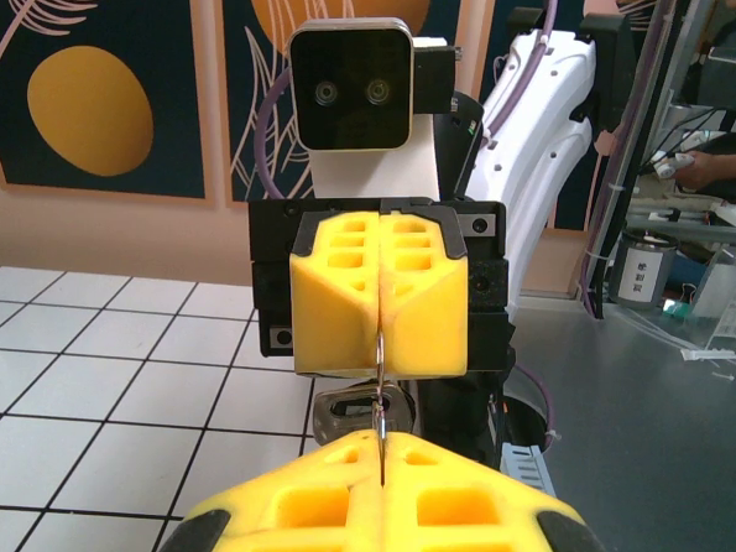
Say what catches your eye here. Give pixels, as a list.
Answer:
- small silver key (349, 411)
- thin metal keyring (381, 376)

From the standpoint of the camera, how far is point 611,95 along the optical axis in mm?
401

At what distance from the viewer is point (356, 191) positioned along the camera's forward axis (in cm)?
19.6

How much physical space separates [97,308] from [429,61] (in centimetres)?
63.4

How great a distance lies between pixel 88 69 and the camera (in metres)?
0.677

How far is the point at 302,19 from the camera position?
0.639 m

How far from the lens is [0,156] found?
0.736m

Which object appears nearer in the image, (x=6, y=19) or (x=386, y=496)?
(x=386, y=496)

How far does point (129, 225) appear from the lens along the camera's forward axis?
30.55 inches

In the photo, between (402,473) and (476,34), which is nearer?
(402,473)

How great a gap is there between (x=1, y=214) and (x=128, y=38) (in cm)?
36.1

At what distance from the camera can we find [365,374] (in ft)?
0.404

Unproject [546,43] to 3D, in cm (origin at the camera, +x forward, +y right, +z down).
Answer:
(37.5, 13.8, -17.9)

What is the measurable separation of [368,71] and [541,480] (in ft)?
1.404

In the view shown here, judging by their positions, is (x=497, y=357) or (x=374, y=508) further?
(x=497, y=357)

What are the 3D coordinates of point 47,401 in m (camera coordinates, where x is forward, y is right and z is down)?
(0.503, -0.332, 0.130)

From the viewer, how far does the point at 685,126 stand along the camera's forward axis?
0.647m

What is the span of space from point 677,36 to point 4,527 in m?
0.851
